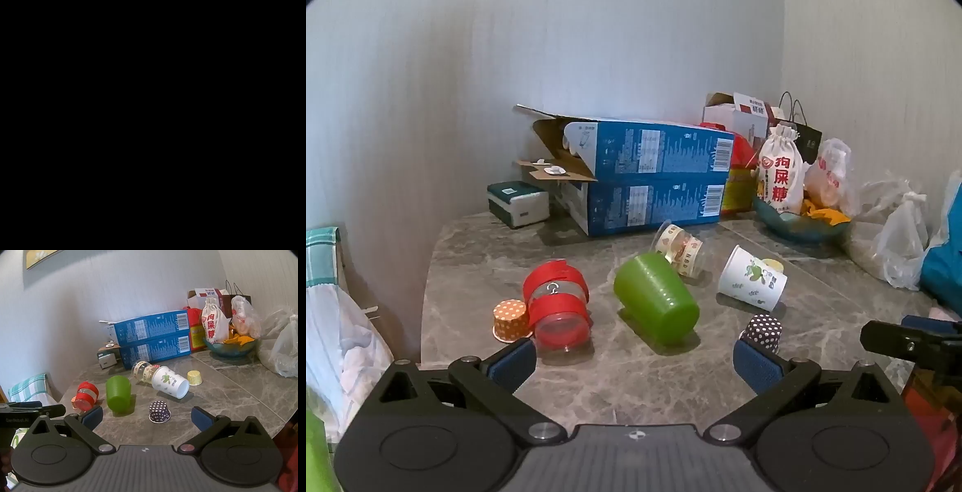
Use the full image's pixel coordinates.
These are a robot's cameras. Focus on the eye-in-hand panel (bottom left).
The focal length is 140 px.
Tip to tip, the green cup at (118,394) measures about 10.1 centimeters.
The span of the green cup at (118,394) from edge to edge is 6.3 centimeters.
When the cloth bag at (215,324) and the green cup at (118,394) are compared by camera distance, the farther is the cloth bag.
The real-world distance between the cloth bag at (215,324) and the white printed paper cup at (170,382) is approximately 30.8 centimeters.
